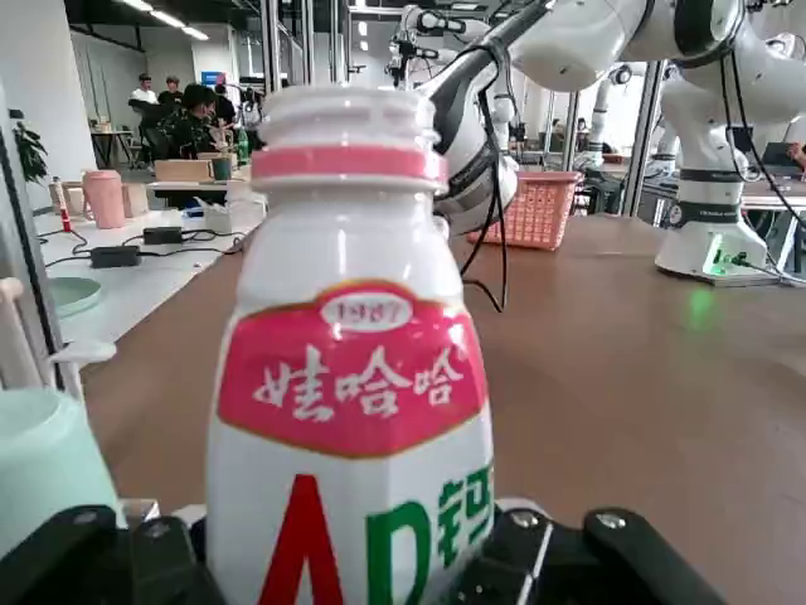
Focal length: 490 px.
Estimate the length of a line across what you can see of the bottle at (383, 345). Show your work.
Physical size ≈ 4.8 cm
Opposite edges: (223, 345), (477, 345)
Size in pixels = 477 - 223 = 254 px
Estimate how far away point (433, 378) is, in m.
0.086
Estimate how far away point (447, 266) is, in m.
0.095
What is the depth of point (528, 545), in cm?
9.7
